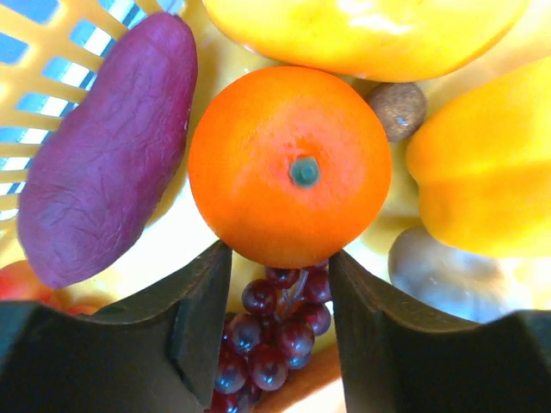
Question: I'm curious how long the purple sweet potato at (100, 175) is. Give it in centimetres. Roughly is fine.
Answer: 11 cm

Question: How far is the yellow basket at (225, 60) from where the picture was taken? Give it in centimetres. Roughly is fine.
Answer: 15 cm

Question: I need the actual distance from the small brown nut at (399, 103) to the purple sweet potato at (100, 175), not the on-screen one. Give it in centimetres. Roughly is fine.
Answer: 12 cm

